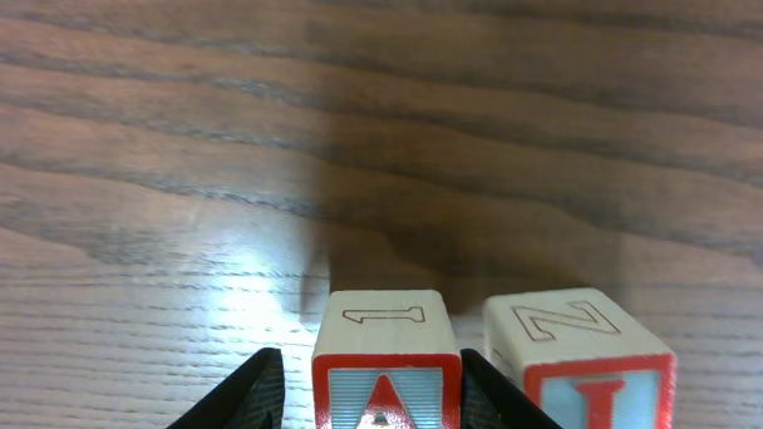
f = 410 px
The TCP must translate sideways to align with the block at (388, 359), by 0.006 m to the right.
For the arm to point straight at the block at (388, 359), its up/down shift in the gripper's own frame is 0.014 m up.
